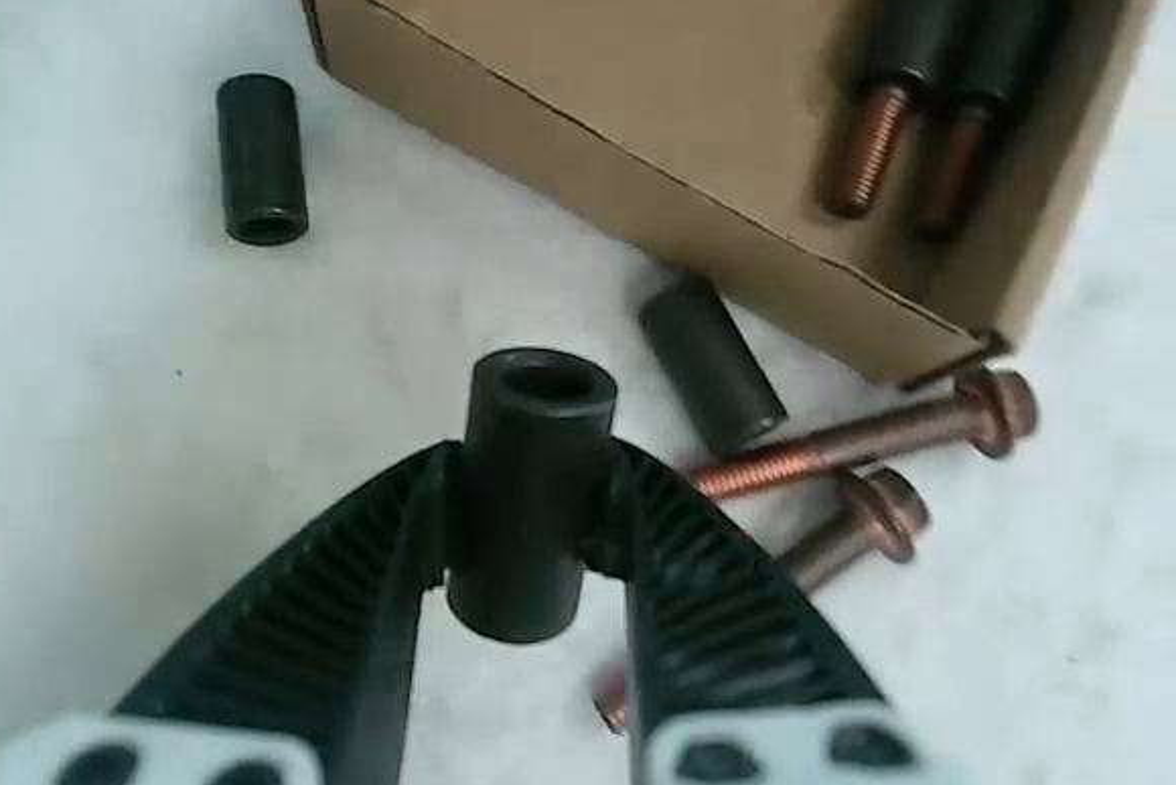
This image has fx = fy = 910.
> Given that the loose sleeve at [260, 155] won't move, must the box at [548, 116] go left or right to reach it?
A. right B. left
B. left
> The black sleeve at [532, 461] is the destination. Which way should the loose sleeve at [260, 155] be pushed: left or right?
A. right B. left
A. right
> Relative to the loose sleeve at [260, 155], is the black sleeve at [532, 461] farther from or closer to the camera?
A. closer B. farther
A. closer
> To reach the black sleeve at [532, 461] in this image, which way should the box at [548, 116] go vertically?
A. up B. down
B. down
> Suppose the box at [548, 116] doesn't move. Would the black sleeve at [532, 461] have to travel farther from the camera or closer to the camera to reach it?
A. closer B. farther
B. farther
